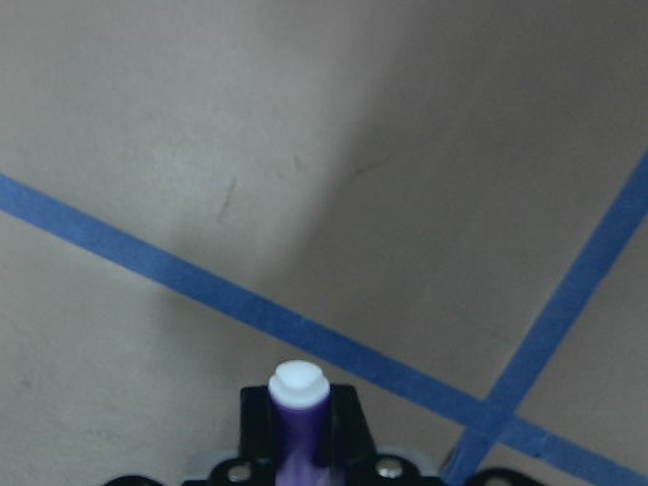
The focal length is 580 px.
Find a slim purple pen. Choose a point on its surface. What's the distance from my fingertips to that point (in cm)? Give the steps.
Where the fingertips would meet: at (297, 422), depth ≈ 16.0 cm
Slim purple pen: at (297, 384), depth ≈ 14.4 cm
Forward = object depth - fingertip depth = 14.4 - 16.0 = -1.6 cm
Right of the fingertips ≈ -0.1 cm
Down from the fingertips ≈ -1.5 cm
Straight-line distance = sqrt(forward^2 + right^2 + down^2) = sqrt((-1.6)^2 + (-0.1)^2 + (-1.5)^2) = 2.2 cm
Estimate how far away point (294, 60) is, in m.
0.15
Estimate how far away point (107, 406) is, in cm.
18.2
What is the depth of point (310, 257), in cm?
16.6
